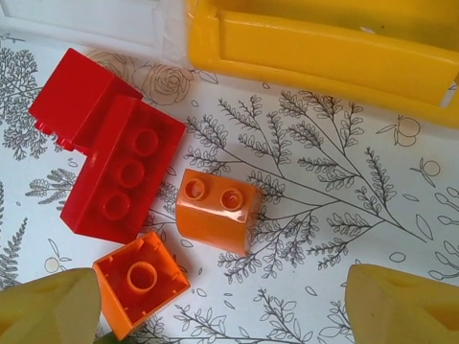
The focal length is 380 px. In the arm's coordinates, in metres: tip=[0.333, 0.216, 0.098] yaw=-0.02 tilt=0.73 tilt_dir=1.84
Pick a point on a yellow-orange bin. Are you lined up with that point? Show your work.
Yellow-orange bin: at (382, 22)
Where the gripper would land if lowered vertically: (266, 262)
Offset right in the image ~ 0.063 m
Offset up in the image ~ 0.109 m
Image right, in the arm's axes = (cos(yaw), sin(yaw)) = (cos(-0.02), sin(-0.02)) = (1.000, -0.020)
Image up, in the arm's axes = (-sin(yaw), cos(yaw)) = (0.020, 1.000)
Move = offset right * image right + offset up * image up = 0.063 * (1.000, -0.020) + 0.109 * (0.020, 1.000) = (0.065, 0.108) m
Target = tip + move = (0.333, 0.216) + (0.065, 0.108) = (0.398, 0.324) m
Length of the move = sqrt(0.065**2 + 0.108**2) = 0.126 m
Lined up (within 0.02 m)? 0.126 >= 0.02, so no
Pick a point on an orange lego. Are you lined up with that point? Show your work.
Orange lego: at (217, 208)
Where the gripper would land if lowered vertically: (266, 262)
Offset right in the image ~ -0.014 m
Offset up in the image ~ 0.023 m
Image right, in the arm's axes = (cos(yaw), sin(yaw)) = (cos(-0.02), sin(-0.02)) = (1.000, -0.020)
Image up, in the arm's axes = (-sin(yaw), cos(yaw)) = (0.020, 1.000)
Move = offset right * image right + offset up * image up = -0.014 * (1.000, -0.020) + 0.023 * (0.020, 1.000) = (-0.014, 0.023) m
Target = tip + move = (0.333, 0.216) + (-0.014, 0.023) = (0.319, 0.239) m
Length of the move = sqrt((-0.014)**2 + 0.023**2) = 0.027 m
Lined up (within 0.02 m)? 0.027 >= 0.02, so no
